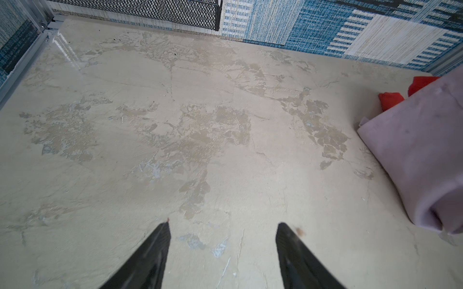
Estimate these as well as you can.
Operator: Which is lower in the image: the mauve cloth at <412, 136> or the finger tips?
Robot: In the image, the finger tips appear lower than the mauve cloth at <412, 136>.
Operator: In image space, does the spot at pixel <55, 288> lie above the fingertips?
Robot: No.
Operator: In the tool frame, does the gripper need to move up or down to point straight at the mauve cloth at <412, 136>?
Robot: It's down in the gripper's frame.
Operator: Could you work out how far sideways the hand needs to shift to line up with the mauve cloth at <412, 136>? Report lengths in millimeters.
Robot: Looks like 346 millimeters to the right.
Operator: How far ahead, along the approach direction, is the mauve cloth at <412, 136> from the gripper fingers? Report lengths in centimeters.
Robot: That'd be 19.8 centimeters.
